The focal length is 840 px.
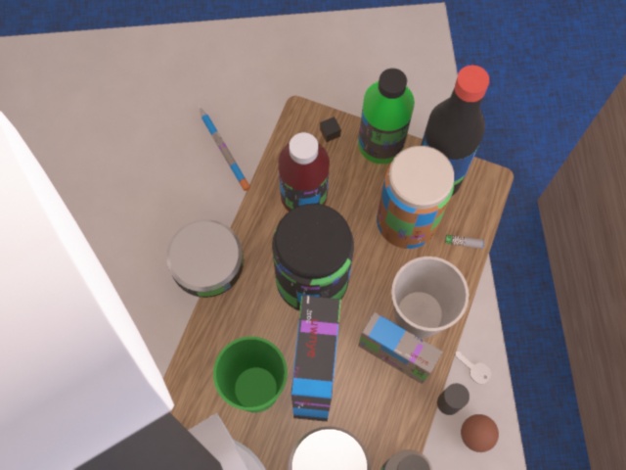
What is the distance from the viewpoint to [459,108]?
0.818m

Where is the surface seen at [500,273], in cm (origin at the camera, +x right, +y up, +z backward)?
(40.3, -8.3, -180.1)

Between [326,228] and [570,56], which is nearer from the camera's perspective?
[326,228]

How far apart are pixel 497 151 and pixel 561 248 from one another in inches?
11.57

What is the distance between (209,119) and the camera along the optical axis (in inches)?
40.22

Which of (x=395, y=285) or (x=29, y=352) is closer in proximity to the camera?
(x=29, y=352)

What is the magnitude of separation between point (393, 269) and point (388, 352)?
0.399 ft

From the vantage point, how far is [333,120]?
39.78 inches

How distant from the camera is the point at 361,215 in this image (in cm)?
99.1

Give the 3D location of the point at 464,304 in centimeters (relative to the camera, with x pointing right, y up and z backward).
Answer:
(15.6, -7.1, -86.6)

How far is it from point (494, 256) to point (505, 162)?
8.93 inches

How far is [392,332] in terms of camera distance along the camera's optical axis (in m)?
0.874

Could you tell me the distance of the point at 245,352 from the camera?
34.32 inches

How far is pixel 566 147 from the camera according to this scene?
190.3cm

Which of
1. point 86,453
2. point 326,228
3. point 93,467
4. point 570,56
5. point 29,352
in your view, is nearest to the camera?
point 29,352

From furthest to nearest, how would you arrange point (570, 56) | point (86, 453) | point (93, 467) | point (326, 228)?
point (570, 56)
point (326, 228)
point (93, 467)
point (86, 453)

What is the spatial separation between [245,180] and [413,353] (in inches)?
11.52

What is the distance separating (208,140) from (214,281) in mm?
193

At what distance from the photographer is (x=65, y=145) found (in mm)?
1018

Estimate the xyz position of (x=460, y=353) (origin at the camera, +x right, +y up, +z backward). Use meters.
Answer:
(0.164, -0.133, -0.933)

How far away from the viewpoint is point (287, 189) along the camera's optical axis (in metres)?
0.928

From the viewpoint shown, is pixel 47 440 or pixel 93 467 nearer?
pixel 47 440

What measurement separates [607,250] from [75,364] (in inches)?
55.07
